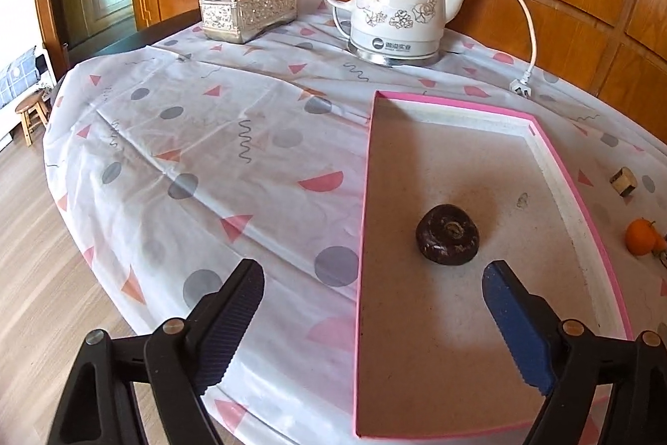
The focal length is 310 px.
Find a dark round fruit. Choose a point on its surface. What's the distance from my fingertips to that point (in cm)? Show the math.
Where the fingertips would meet: pixel (371, 257), depth ≈ 13.1 cm
Dark round fruit: pixel (448, 238), depth ≈ 19.4 cm
Ahead = object depth - fingertip depth = 19.4 - 13.1 = 6.3 cm
Right of the fingertips ≈ 5.0 cm
Down from the fingertips ≈ 0.5 cm
Distance = √(ahead² + right² + down²) = √(6.3² + 5.0² + 0.5²) = 8.1 cm
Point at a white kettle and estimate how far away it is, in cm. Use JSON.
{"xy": [401, 6], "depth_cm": 38.0}
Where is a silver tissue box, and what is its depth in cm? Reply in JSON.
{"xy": [259, 2], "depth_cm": 46.0}
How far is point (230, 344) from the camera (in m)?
0.076
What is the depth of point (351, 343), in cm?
16.2
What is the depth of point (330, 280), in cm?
19.0
